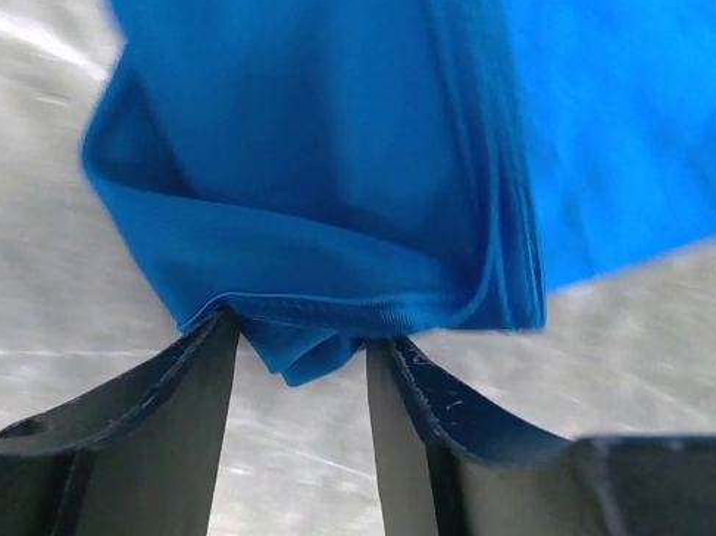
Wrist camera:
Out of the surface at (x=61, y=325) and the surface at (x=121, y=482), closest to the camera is the surface at (x=121, y=482).
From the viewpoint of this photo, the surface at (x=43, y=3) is 114 mm away.
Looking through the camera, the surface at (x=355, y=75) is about 127 mm away.
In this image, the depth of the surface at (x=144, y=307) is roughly 147 mm.
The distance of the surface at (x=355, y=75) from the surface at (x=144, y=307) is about 79 mm.
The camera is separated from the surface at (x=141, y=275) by 143 mm.
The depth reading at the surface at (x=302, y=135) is 132 mm.
